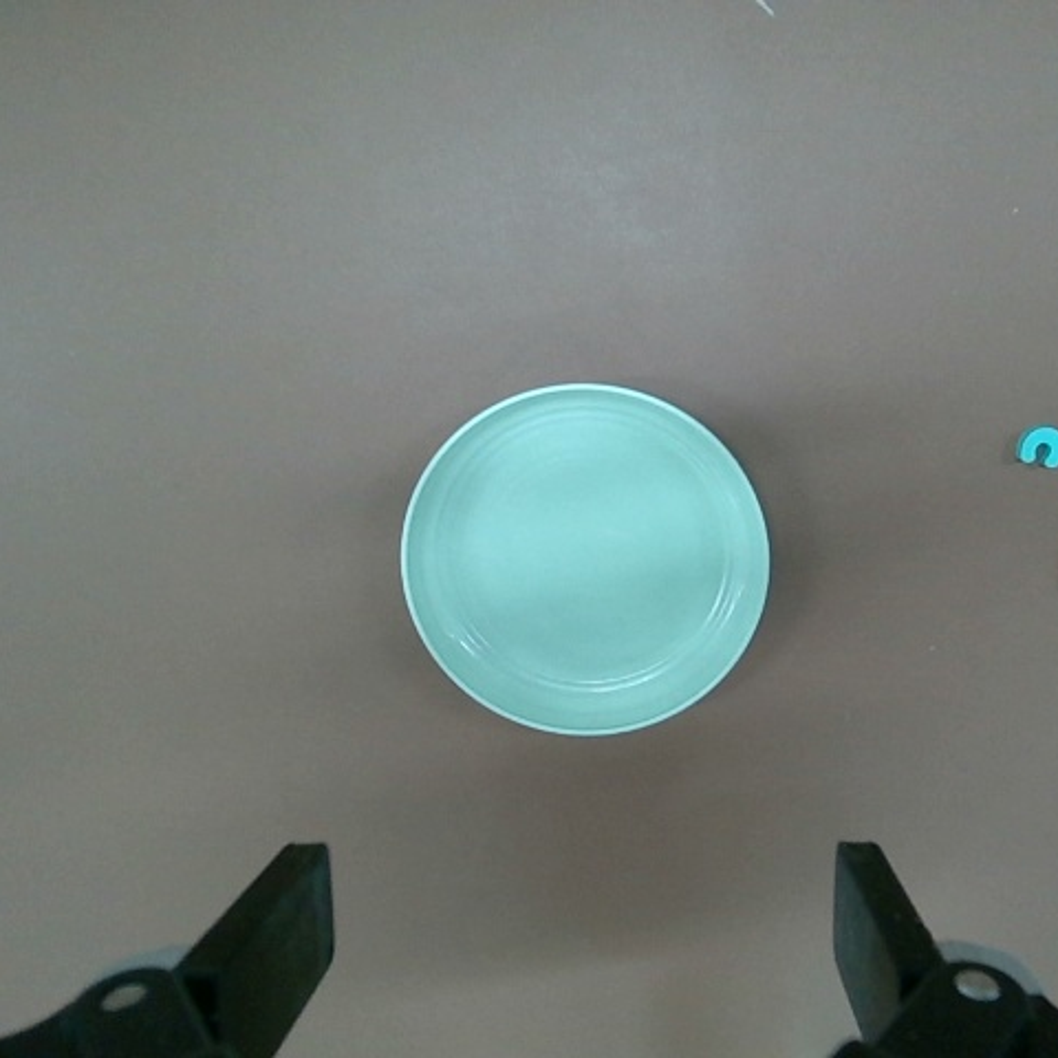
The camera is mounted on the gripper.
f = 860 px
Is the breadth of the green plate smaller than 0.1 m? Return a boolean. false
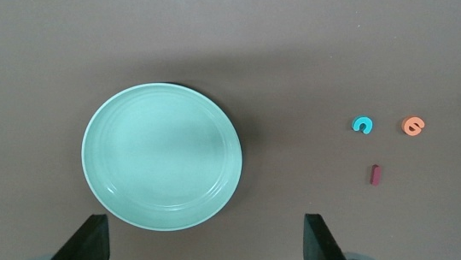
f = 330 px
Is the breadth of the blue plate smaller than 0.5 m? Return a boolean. true
